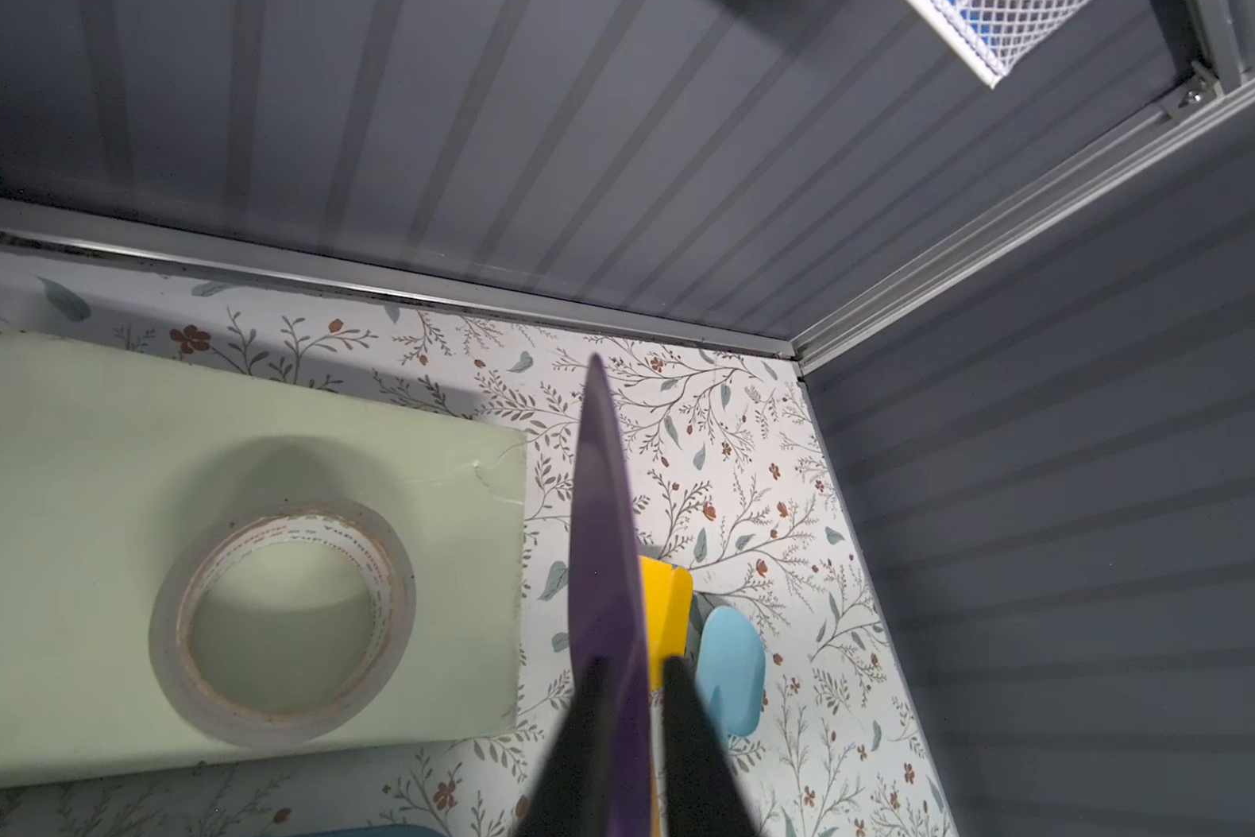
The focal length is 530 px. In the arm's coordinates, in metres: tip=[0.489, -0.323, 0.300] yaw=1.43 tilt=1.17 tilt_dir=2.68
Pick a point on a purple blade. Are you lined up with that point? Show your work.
Purple blade: pixel (609, 633)
Where the gripper would land if lowered straight down: (633, 680)
Error right in the image ~ 0.000 m
Error up in the image ~ 0.008 m
Image right, in the arm's axes = (cos(yaw), sin(yaw)) = (cos(1.43), sin(1.43)) = (0.140, 0.990)
Image up, in the arm's axes = (-sin(yaw), cos(yaw)) = (-0.990, 0.140)
Move = error right * image right + error up * image up = 0.000 * (0.140, 0.990) + 0.008 * (-0.990, 0.140) = (-0.008, 0.001) m
Goal = tip + move = (0.489, -0.323) + (-0.008, 0.001) = (0.481, -0.322) m
Distance to move = sqrt((-0.008)**2 + 0.001**2) = 0.008 m
Lined up (within 0.02 m)? 0.008 < 0.02, so yes
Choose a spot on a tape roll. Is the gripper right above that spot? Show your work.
Tape roll: pixel (339, 524)
Where the gripper would land if lowered straight down: (633, 680)
Error right in the image ~ -0.029 m
Error up in the image ~ 0.079 m
Image right, in the arm's axes = (cos(yaw), sin(yaw)) = (cos(1.43), sin(1.43)) = (0.140, 0.990)
Image up, in the arm's axes = (-sin(yaw), cos(yaw)) = (-0.990, 0.140)
Move = error right * image right + error up * image up = -0.029 * (0.140, 0.990) + 0.079 * (-0.990, 0.140) = (-0.082, -0.018) m
Goal = tip + move = (0.489, -0.323) + (-0.082, -0.018) = (0.407, -0.341) m
Distance to move = sqrt((-0.082)**2 + (-0.018)**2) = 0.084 m
Lined up (within 0.02 m)? 0.084 >= 0.02, so no
